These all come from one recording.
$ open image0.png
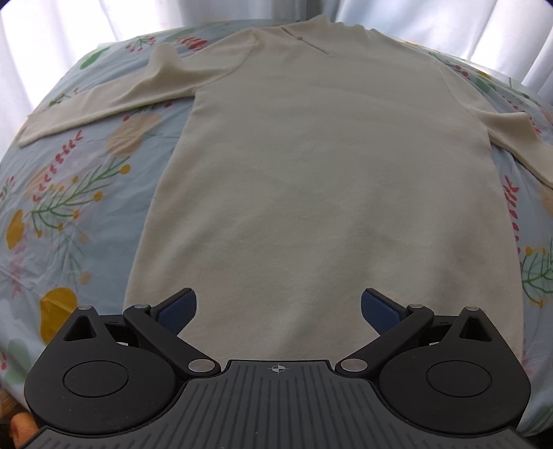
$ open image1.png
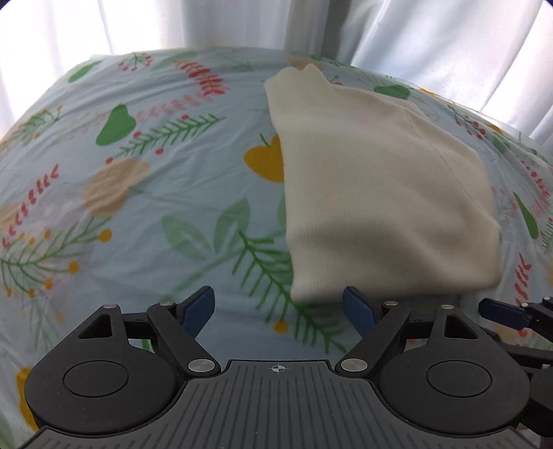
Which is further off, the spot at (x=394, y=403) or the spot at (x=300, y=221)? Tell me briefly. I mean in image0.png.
Probably the spot at (x=300, y=221).
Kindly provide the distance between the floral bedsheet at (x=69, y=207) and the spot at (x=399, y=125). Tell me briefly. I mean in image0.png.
Somewhere around 15.5 in.
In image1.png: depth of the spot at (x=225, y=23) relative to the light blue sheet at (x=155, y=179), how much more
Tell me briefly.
Roughly 5.0 in farther from the camera.
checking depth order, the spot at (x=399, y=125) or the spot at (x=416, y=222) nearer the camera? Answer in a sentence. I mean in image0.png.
The spot at (x=416, y=222) is the nearer one.
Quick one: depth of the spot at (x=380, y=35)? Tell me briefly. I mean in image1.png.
13.7 in or so.
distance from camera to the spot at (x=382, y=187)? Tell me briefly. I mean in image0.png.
Around 8.7 in.
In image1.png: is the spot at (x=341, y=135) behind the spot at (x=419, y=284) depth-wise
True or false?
True
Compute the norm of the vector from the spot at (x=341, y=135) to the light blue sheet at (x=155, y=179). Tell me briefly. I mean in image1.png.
Roughly 6.9 in.
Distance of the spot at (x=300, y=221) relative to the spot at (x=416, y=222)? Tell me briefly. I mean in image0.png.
roughly 4.1 in
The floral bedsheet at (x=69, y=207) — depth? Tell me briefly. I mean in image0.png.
Estimated at 9.0 in.
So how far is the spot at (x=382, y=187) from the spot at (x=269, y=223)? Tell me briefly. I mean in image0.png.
About 4.2 in apart.
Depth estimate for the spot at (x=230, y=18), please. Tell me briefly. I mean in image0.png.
16.0 in or so.
